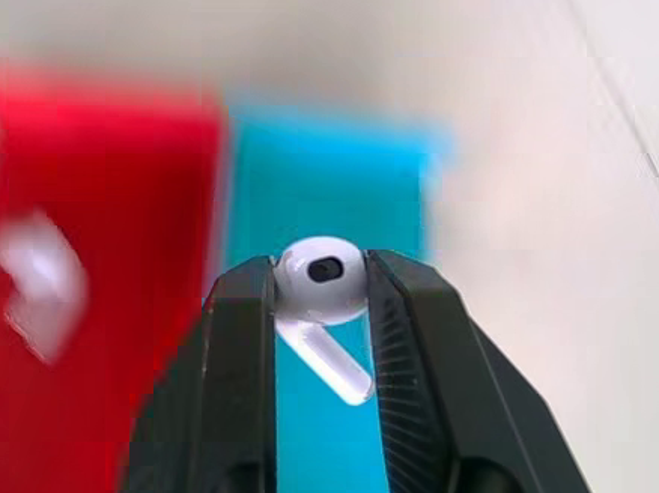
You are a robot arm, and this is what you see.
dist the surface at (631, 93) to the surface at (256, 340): 11.4 inches
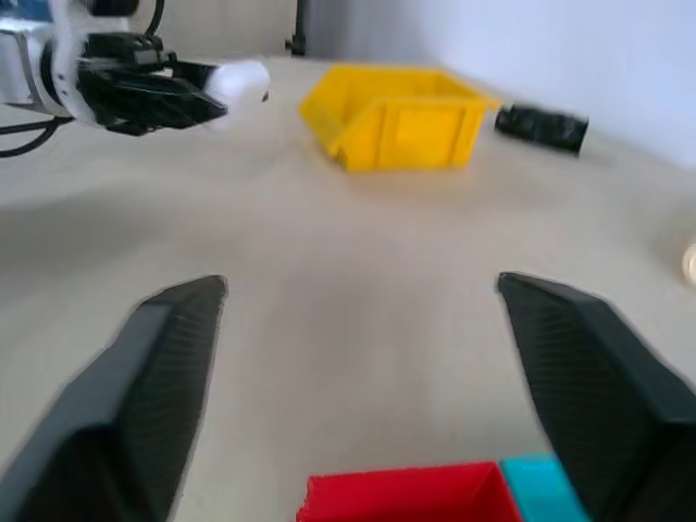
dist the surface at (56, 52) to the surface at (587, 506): 13.1 inches
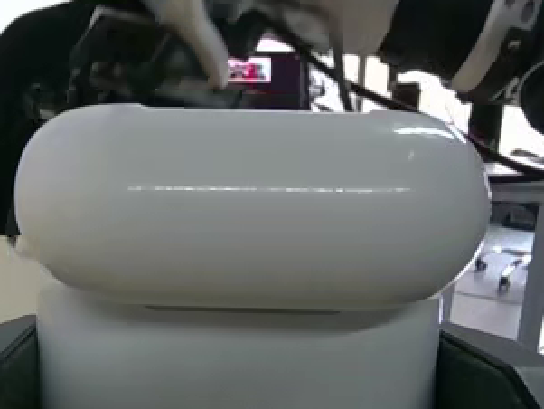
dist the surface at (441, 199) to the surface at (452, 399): 1.0 inches
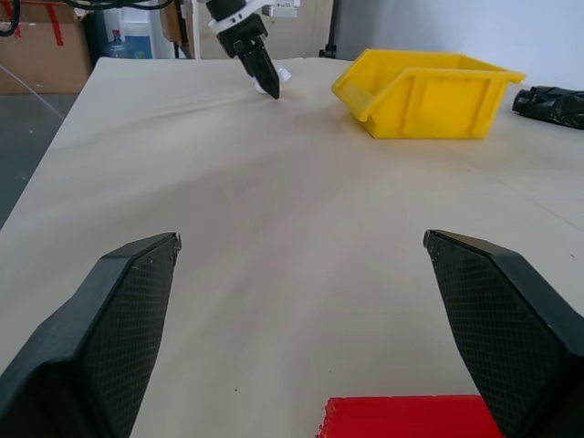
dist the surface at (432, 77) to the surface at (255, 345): 13.1 inches
